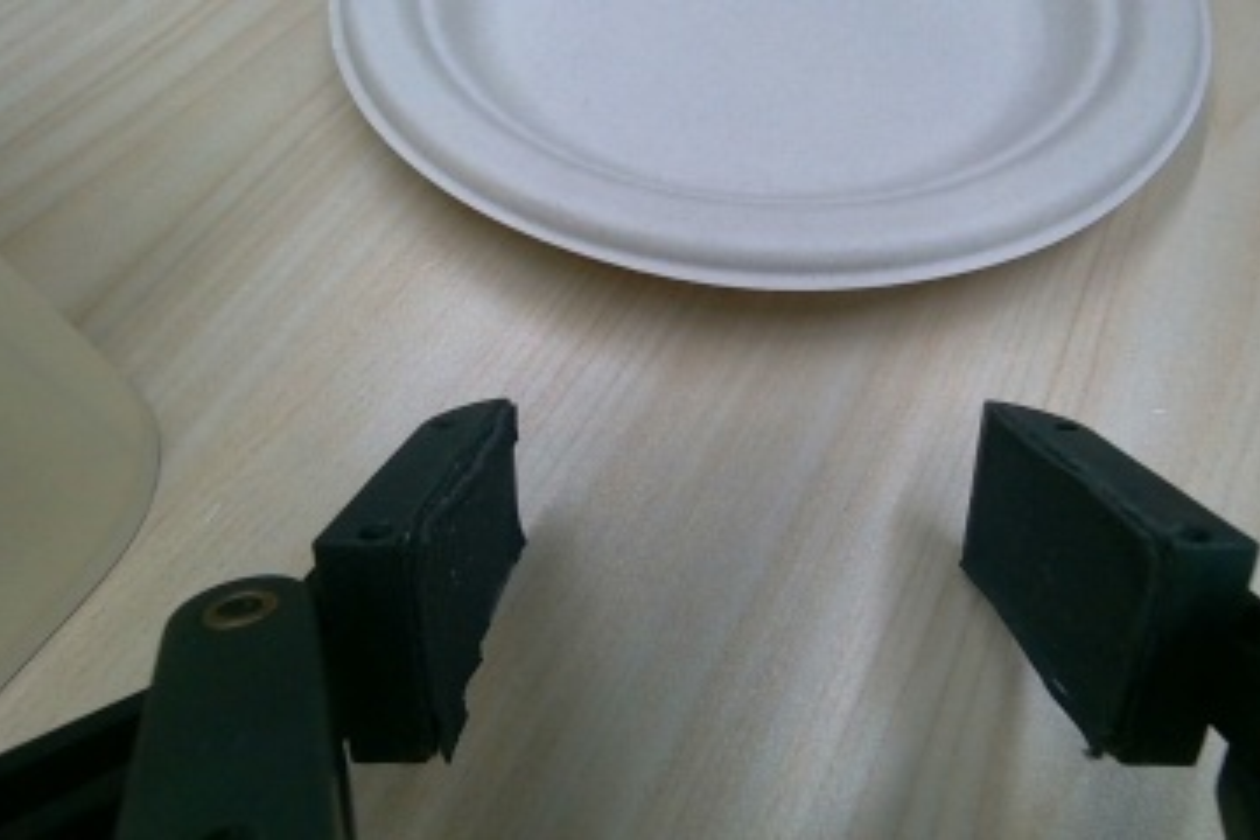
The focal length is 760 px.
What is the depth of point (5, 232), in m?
0.137
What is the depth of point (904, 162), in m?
0.147
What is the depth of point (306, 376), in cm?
12.3
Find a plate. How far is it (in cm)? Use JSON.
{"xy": [757, 145], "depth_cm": 14.9}
